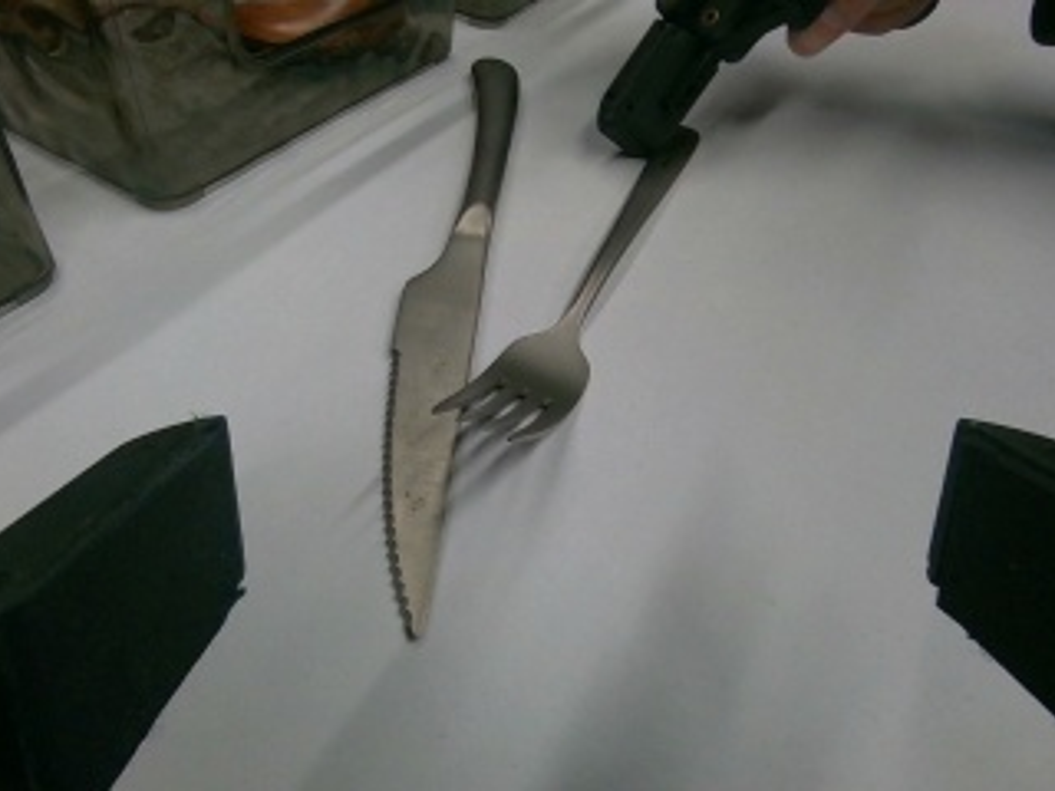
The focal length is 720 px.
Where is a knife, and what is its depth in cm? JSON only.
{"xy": [440, 301], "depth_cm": 19.0}
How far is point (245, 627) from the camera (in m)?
0.130
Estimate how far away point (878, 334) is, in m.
0.212
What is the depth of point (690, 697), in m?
0.134
